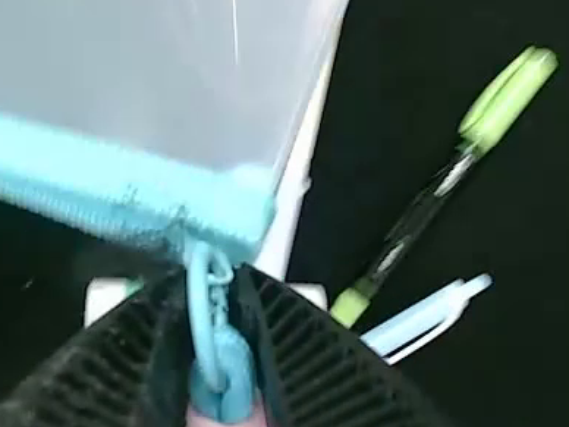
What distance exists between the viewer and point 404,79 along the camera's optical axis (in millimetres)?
245

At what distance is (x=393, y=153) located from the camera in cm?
24.6

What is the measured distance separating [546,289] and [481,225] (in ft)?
0.121

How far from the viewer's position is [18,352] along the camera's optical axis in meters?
0.223

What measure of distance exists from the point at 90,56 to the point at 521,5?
161mm

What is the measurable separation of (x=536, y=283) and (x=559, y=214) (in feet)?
0.093

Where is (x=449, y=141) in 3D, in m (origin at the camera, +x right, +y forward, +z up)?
(0.062, 0.249, 0.027)

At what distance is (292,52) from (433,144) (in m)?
0.064

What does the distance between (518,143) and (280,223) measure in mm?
98

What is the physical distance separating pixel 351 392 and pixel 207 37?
0.155 metres

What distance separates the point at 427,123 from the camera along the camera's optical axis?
248mm

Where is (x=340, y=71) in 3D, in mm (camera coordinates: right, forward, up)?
(21, 241, 52)

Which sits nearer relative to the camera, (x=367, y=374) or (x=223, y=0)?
(x=367, y=374)

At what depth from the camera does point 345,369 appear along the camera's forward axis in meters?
0.103

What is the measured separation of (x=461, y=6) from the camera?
248 millimetres

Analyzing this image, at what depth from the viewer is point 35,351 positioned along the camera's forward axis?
0.224 metres

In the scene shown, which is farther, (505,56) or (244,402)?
(505,56)

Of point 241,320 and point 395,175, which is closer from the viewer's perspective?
point 241,320

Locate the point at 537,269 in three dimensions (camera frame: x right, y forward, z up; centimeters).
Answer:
(9.8, 25.9, -2.2)

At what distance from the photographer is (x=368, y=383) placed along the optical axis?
99 millimetres

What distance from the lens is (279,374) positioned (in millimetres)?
105
